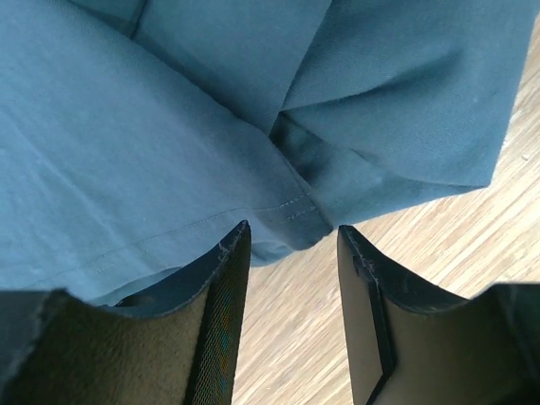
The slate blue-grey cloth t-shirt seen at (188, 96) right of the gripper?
no
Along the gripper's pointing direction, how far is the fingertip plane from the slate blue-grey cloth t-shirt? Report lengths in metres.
0.039 meters
